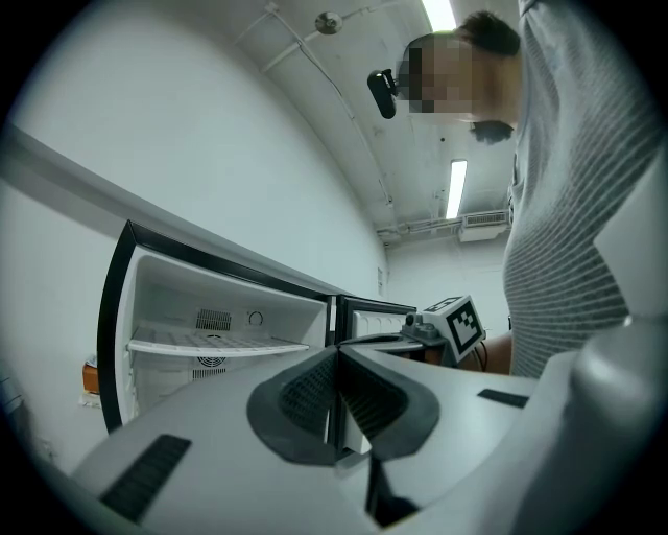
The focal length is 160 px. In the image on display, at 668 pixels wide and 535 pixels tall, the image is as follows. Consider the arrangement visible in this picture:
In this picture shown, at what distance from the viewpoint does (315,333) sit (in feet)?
1.245

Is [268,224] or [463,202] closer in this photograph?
[268,224]

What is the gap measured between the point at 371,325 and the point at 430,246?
365.9 cm

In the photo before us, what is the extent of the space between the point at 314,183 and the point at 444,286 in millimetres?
3209

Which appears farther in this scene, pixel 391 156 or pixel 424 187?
pixel 424 187

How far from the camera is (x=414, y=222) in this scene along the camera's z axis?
285.0cm

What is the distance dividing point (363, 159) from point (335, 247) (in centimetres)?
127.8

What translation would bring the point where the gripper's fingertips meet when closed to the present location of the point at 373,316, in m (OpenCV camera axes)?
(0.109, 0.086, 0.333)

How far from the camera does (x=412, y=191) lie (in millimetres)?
2354

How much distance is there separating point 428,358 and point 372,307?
28.0cm

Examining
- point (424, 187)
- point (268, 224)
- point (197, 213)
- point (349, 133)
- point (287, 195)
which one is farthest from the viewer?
point (424, 187)

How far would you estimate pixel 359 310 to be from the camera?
0.406 meters

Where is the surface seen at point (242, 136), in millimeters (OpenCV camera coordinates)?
(-555, -812, 725)

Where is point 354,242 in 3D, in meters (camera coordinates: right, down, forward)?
(0.282, -0.337, 2.061)

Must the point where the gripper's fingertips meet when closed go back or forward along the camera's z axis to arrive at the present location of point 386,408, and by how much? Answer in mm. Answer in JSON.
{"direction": "back", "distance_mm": 52}

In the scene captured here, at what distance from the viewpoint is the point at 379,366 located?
0.075 m

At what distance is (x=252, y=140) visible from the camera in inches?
31.00

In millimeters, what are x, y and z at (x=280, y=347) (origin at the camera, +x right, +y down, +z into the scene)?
(-116, 174, 316)

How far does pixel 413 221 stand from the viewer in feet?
9.863

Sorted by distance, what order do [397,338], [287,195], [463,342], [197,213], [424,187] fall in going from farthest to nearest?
[424,187] > [287,195] > [197,213] > [397,338] > [463,342]

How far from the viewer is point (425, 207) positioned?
2.628 metres

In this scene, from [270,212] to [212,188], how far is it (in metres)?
0.370

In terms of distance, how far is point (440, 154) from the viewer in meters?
1.667

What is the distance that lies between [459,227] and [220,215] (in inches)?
154.14

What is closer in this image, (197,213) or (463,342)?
(463,342)

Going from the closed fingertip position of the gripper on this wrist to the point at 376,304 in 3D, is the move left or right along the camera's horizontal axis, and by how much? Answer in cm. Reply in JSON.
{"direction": "right", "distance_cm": 12.2}

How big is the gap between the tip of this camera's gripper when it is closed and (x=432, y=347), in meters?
0.127
